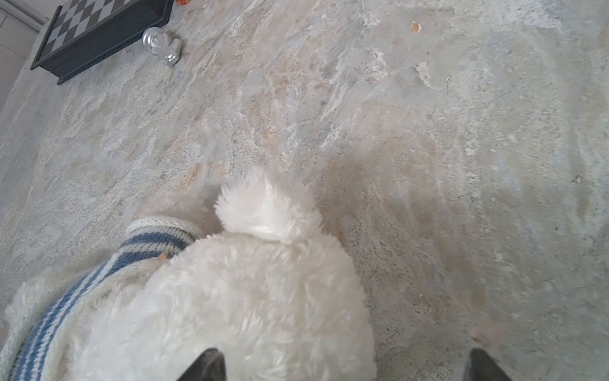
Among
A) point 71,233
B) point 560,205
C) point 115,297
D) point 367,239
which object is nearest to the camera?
point 560,205

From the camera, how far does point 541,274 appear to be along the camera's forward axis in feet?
0.530

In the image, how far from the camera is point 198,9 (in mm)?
433

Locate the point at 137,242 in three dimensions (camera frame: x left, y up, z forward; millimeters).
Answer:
(105, -30, 237)

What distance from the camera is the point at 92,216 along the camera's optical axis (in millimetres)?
396

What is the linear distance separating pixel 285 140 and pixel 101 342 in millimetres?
168

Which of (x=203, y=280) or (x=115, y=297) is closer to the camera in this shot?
(x=203, y=280)

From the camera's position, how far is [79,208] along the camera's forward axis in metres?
0.417

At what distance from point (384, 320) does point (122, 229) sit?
27.4cm

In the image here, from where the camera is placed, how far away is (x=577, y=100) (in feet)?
0.574

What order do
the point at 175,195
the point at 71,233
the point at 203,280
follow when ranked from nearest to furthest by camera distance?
the point at 203,280, the point at 175,195, the point at 71,233

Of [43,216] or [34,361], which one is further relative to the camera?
[43,216]

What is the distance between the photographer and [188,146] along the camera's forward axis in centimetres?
34.8

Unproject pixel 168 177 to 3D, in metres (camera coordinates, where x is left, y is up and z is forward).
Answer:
(0.128, 0.013, 0.348)

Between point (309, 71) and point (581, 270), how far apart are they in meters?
0.228

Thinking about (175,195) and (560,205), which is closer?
(560,205)

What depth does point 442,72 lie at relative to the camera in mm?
225

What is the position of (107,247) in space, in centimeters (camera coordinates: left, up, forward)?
(18.8, -5.0, 36.1)

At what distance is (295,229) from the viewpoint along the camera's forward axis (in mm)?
146

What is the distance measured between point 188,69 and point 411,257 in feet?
1.049

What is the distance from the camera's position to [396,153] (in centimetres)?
22.4

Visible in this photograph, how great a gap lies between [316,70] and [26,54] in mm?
792

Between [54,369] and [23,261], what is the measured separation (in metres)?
0.326
